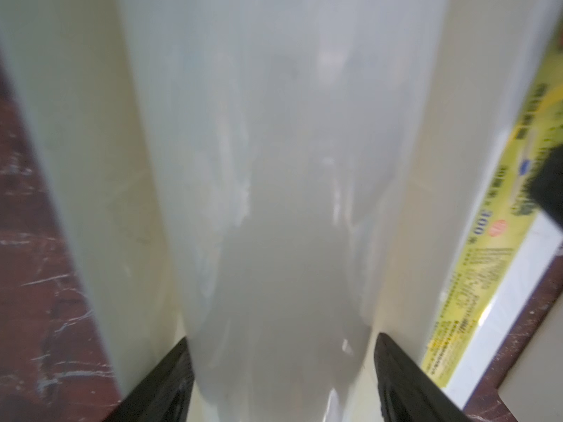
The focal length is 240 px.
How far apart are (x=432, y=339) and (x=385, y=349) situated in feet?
0.211

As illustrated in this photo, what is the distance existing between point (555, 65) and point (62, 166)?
186mm

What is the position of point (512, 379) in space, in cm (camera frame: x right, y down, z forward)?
(20.3, 13.9, 20.5)

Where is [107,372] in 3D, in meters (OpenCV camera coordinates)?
(-0.114, 0.099, 0.155)

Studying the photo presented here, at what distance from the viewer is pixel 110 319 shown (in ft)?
0.453

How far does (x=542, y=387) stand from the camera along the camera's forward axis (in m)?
0.183

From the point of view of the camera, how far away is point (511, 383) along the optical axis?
0.676 ft

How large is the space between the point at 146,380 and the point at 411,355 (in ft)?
0.400

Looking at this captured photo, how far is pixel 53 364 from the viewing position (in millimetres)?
148

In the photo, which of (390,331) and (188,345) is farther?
(390,331)

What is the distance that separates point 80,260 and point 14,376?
0.099m

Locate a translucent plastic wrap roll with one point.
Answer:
(276,183)

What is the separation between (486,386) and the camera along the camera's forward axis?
0.217m

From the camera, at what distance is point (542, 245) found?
4.26 inches

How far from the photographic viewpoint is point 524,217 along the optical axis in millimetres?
100

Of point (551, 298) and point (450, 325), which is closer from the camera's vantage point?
point (450, 325)

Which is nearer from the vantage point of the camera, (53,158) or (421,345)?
(53,158)

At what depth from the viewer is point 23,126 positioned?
0.095m
